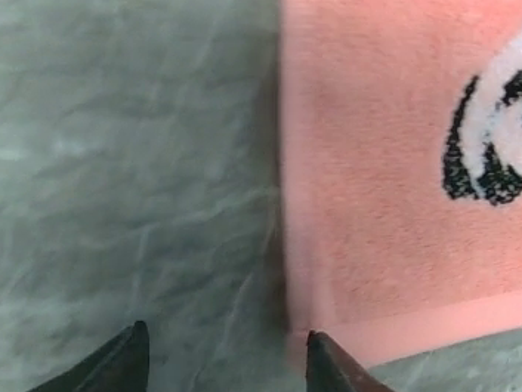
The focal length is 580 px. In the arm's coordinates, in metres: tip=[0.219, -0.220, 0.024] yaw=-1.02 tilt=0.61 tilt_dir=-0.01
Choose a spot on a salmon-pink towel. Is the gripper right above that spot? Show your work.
Salmon-pink towel: pixel (503, 114)
Spot straight below the gripper: (212, 320)
Offset right in the picture ~ 0.079 m
Offset up in the picture ~ 0.054 m
Picture right, in the arm's axes = (cos(yaw), sin(yaw)) = (cos(-1.02), sin(-1.02)) = (0.523, -0.852)
Picture up, in the arm's axes = (-sin(yaw), cos(yaw)) = (0.852, 0.523)
Move = offset right * picture right + offset up * picture up = 0.079 * (0.523, -0.852) + 0.054 * (0.852, 0.523) = (0.087, -0.039) m
Goal = tip + move = (0.219, -0.220) + (0.087, -0.039) = (0.306, -0.259) m
Length of the move = sqrt(0.087**2 + (-0.039)**2) = 0.095 m
Lined up (within 0.02 m)? 0.095 >= 0.02, so no
